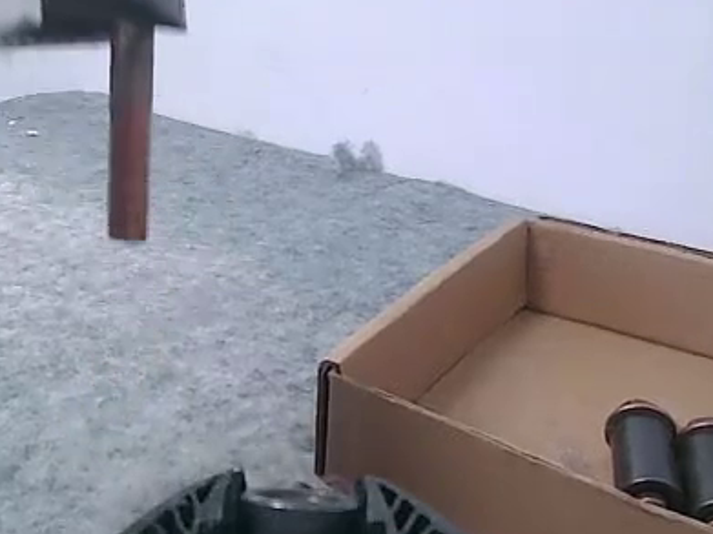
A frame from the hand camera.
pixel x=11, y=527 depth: 23 cm.
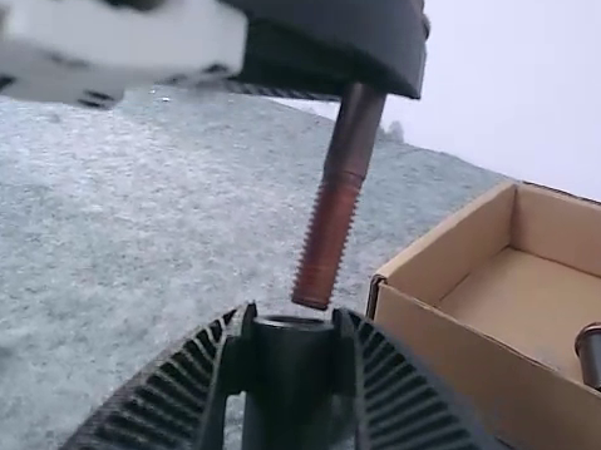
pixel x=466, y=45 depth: 47 cm.
